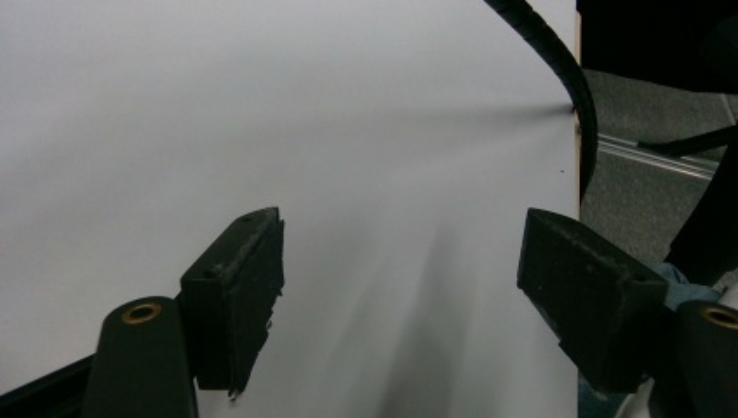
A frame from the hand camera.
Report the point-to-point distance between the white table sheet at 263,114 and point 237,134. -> Estimated: 0.9 inches.
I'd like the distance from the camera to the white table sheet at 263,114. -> Roughly 8.7 inches from the viewpoint.
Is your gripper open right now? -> Yes, your gripper's two jaws are spread apart.
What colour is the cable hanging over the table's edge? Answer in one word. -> Black
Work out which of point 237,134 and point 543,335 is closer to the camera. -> That's point 543,335.
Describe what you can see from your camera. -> Two dark gripper jaws are held open over a bare white surface, with a black cable hanging over its right edge and a grey floor beyond.
